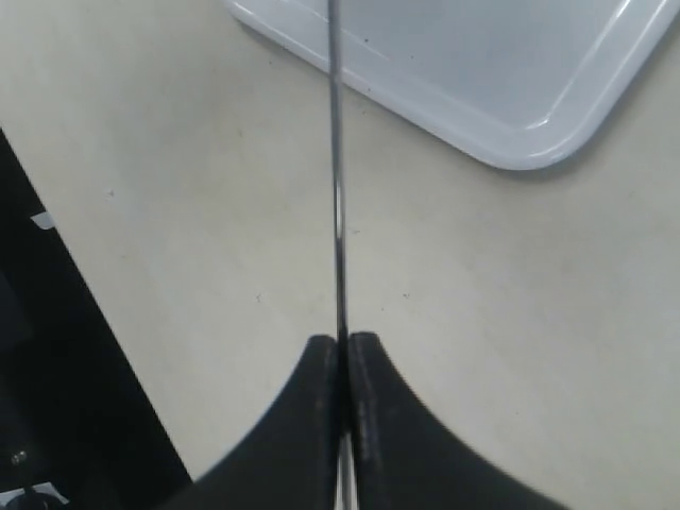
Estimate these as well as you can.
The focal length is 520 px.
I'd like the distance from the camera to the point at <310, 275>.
Roughly 0.269 metres from the viewpoint.

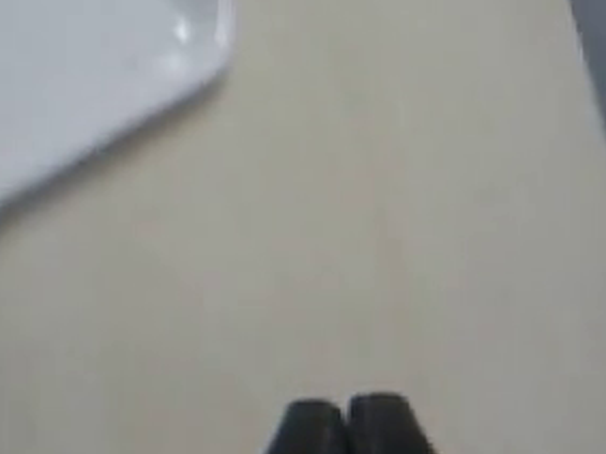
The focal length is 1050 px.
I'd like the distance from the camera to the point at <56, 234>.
Roughly 0.316 metres from the viewpoint.

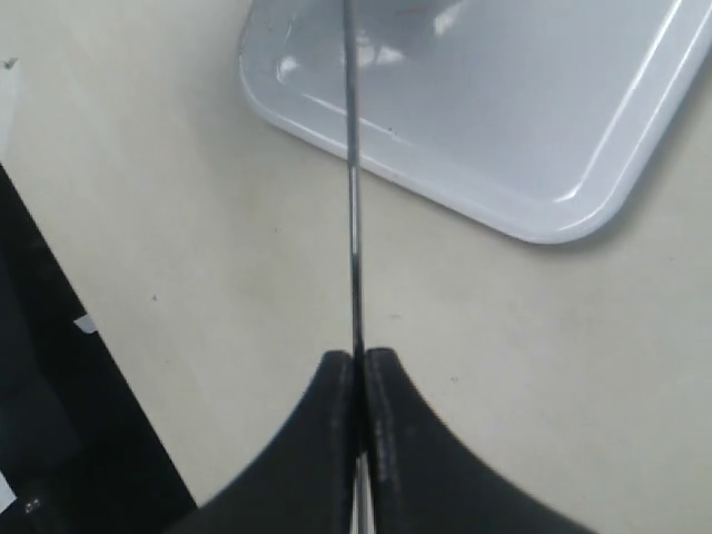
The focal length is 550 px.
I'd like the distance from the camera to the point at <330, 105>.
Roughly 0.276 metres from the viewpoint.

